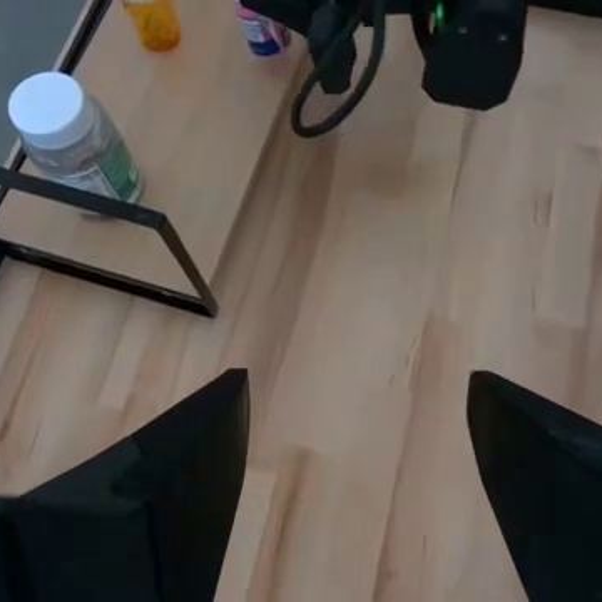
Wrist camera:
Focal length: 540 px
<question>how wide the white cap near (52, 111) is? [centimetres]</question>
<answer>about 5 centimetres</answer>
